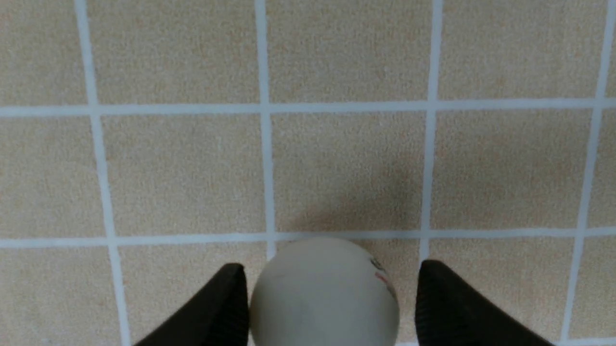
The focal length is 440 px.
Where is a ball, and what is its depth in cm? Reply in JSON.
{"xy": [324, 301], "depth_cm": 10.2}
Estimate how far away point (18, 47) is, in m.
0.122
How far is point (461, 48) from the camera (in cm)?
12.8
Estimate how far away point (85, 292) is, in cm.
14.1
